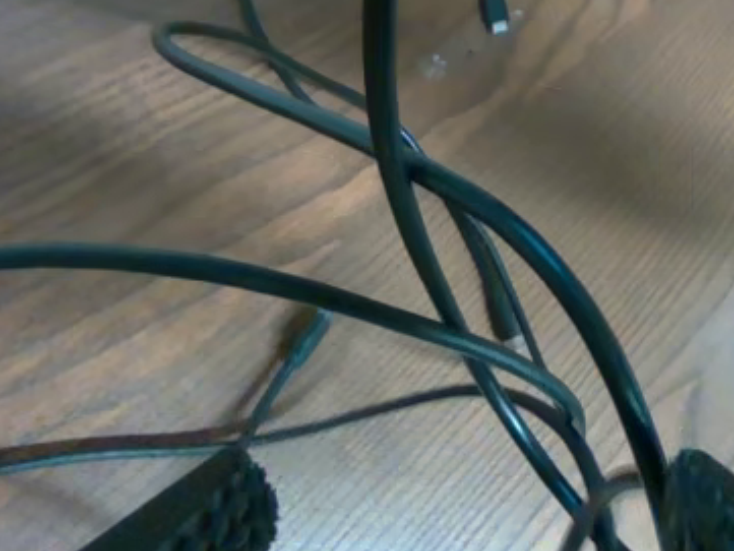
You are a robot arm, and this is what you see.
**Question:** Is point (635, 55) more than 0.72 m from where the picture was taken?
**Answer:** nope

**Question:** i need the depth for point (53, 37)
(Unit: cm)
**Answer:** Looks like 28.5 cm.

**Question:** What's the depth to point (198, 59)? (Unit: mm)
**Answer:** Somewhere near 302 mm.

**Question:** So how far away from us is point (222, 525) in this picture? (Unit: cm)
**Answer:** I'd say 8.9 cm.

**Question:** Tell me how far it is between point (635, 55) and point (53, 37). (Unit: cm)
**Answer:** I get 31.6 cm.

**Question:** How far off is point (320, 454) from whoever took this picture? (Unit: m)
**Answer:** Point (320, 454) sits about 0.273 m away.

